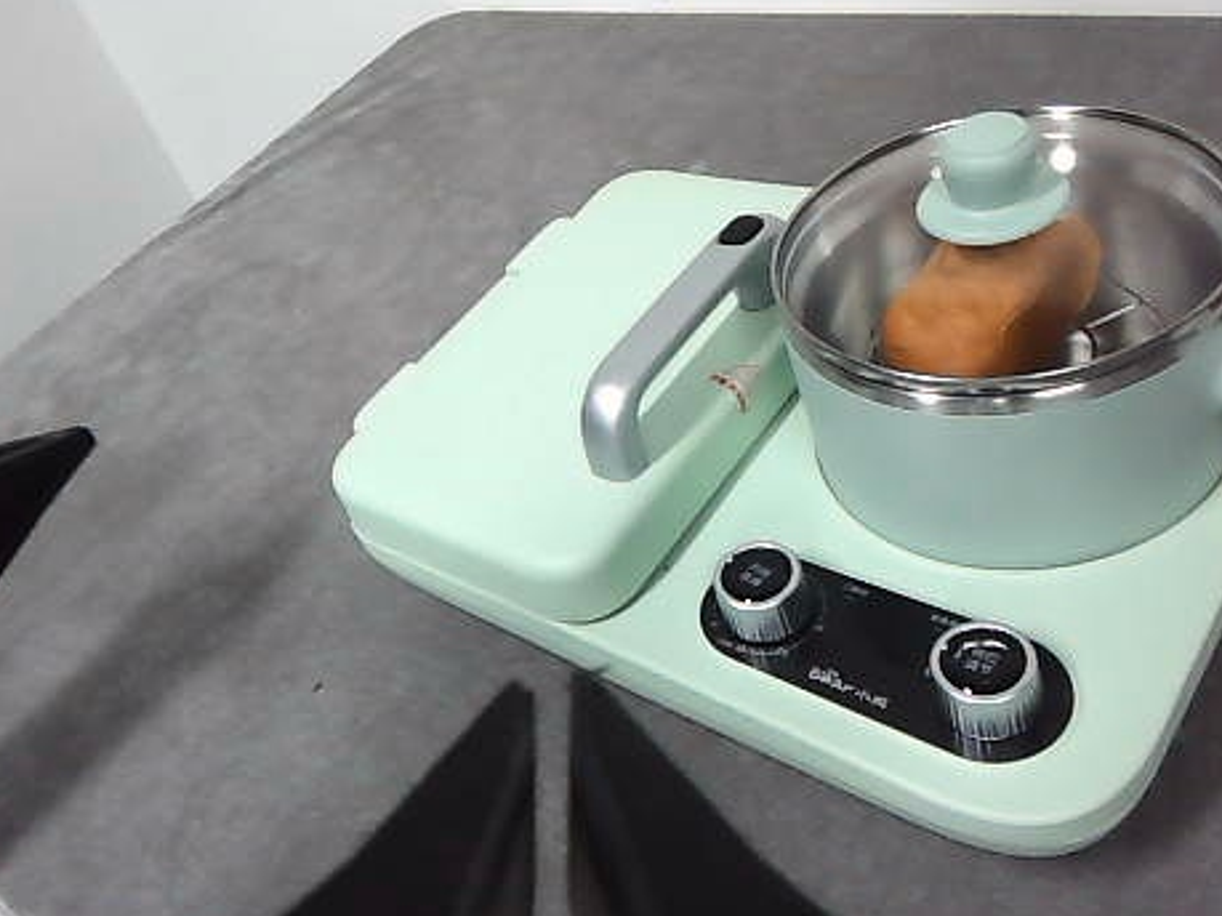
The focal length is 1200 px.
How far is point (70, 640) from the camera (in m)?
0.651
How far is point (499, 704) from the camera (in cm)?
12.3
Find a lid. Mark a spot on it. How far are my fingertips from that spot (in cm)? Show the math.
Where the fingertips would meet: pixel (555, 720), depth ≈ 12.3 cm
Lid: pixel (989, 177), depth ≈ 39.1 cm
Ahead = object depth − fingertip depth = 39.1 − 12.3 = 26.8 cm
Right of the fingertips ≈ 14.3 cm
Down from the fingertips ≈ -11.3 cm
Total distance = √(ahead² + right² + down²) = √(26.8² + 14.3² + (-11.3)²) = 32.4 cm
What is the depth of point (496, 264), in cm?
78.3
